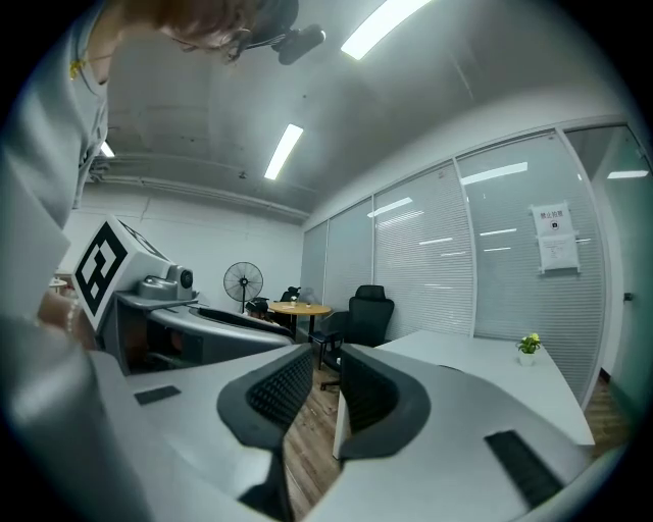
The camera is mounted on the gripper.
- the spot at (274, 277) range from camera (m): 3.16
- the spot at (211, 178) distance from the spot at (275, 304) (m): 3.13
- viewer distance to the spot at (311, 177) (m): 3.01
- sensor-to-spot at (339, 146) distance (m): 2.18
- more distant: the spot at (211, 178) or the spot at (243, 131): spot at (211, 178)
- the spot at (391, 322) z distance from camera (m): 1.49
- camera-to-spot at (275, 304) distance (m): 2.15
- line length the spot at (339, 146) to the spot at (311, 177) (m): 1.00
